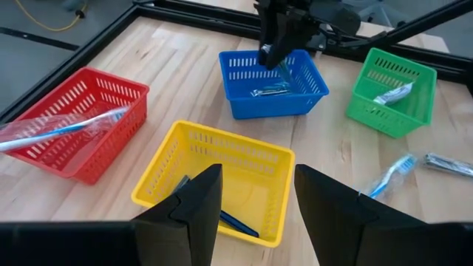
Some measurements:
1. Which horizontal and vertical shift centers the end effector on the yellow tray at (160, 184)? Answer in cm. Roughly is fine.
left by 10 centimetres, down by 10 centimetres
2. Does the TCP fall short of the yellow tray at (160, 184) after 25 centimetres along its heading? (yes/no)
no
